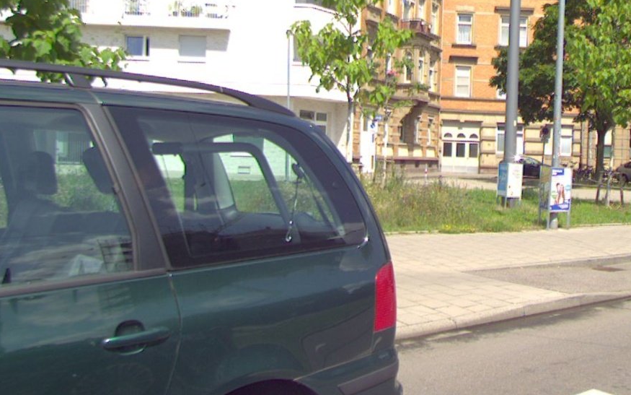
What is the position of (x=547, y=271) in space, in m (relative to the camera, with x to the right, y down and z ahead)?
(3.22, 0.98, 9.63)

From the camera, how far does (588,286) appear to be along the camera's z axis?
8.43 meters

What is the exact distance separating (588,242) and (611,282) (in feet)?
12.2

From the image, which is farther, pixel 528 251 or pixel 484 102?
pixel 484 102

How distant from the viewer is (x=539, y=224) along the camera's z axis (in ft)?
47.5

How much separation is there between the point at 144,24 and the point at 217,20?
3.53 meters

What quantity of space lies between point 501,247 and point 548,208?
3520 millimetres

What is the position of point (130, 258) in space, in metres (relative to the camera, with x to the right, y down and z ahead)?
(-0.92, 0.29, 3.79)

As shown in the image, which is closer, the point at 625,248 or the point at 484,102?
the point at 625,248

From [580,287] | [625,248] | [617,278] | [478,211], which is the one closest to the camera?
[580,287]

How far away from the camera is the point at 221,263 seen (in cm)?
408

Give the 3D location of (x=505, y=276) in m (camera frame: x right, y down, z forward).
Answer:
(2.45, 0.97, 9.03)

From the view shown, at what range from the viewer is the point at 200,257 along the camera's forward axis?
4017 millimetres

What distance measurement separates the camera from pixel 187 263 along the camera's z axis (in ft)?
12.8

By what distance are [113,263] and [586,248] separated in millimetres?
9790

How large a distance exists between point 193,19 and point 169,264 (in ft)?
107

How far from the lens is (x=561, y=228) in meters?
14.3

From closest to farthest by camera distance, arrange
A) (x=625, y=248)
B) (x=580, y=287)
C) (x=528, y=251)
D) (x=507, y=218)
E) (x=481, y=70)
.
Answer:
(x=580, y=287) → (x=528, y=251) → (x=625, y=248) → (x=507, y=218) → (x=481, y=70)

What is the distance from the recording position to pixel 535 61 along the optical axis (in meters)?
32.0

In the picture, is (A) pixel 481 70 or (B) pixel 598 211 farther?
(A) pixel 481 70

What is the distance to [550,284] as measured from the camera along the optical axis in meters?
8.42

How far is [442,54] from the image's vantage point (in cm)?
4961

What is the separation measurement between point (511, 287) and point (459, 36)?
44.3 m
